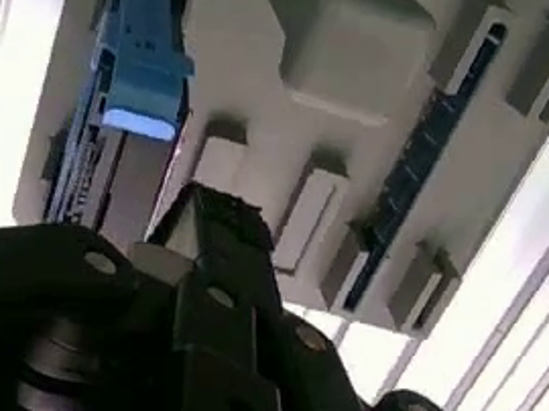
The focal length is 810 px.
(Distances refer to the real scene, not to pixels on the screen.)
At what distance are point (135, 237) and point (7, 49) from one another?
16.8 centimetres

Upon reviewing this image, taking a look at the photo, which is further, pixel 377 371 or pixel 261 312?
pixel 377 371

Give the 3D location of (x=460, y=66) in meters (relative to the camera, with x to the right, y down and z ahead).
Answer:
(0.070, -0.052, 0.327)

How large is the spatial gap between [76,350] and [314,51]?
11.3 centimetres

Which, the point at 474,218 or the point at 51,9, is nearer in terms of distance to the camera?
the point at 51,9

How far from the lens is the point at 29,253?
4.01 inches

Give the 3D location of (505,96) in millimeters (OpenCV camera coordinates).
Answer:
(95, -45, 359)

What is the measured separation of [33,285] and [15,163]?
0.274m

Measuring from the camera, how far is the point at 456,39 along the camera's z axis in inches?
13.20

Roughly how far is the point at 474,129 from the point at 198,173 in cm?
12.0

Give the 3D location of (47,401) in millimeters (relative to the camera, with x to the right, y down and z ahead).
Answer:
(-30, 26, 103)

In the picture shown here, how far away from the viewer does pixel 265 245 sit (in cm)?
15.4

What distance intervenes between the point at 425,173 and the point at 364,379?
139mm

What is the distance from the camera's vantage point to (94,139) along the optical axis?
192mm

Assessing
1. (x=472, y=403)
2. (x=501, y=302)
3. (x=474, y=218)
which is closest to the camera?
(x=474, y=218)

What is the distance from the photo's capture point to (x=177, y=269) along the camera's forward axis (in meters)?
0.131

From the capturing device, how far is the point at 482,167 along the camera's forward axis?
0.377m

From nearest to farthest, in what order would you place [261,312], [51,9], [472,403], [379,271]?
[261,312], [51,9], [379,271], [472,403]

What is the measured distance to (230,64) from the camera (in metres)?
0.337

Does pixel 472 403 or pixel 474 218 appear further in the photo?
pixel 472 403

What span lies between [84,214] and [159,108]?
3.6 centimetres

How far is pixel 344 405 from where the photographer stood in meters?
0.113

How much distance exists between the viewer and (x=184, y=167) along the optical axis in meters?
0.352
